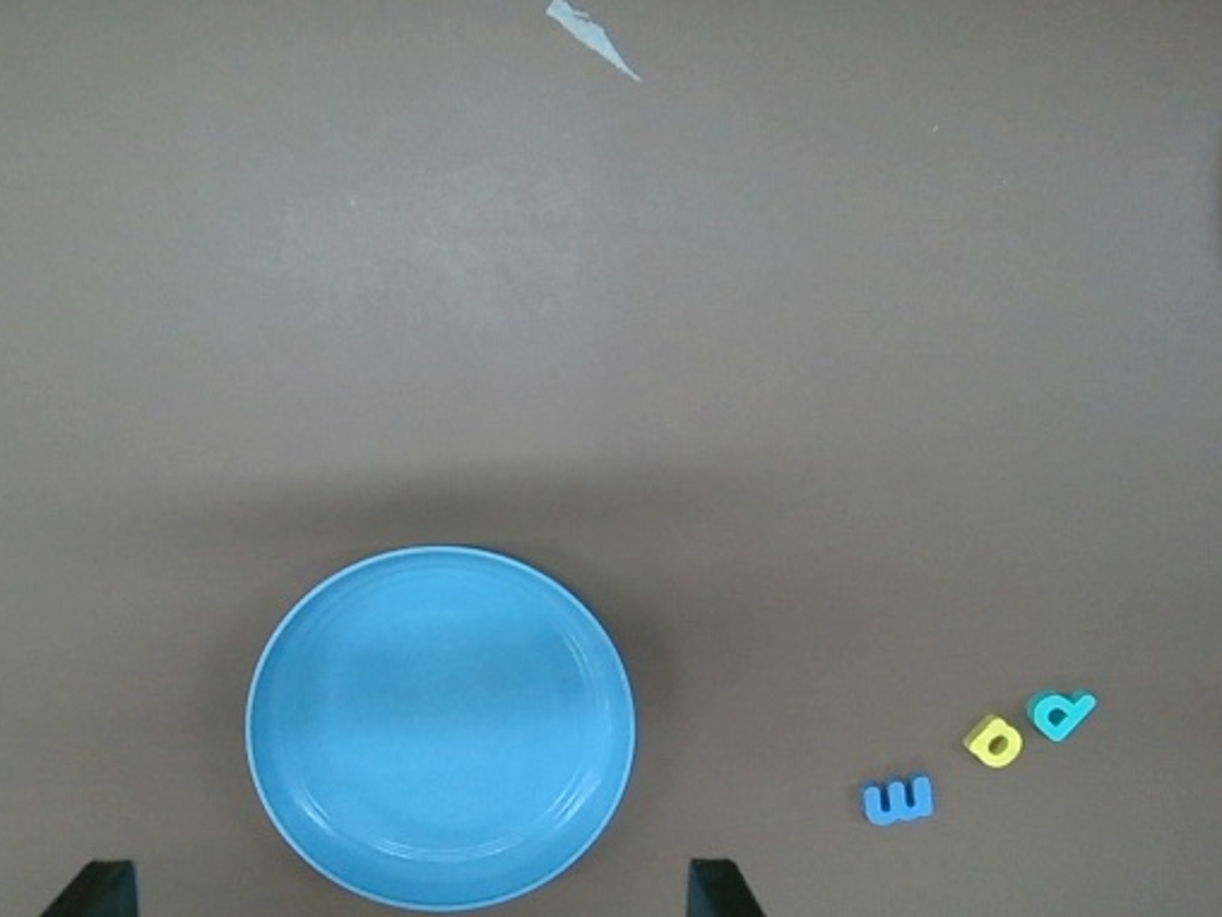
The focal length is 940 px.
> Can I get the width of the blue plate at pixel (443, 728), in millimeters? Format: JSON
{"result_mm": 195}
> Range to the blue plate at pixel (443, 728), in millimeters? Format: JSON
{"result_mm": 492}
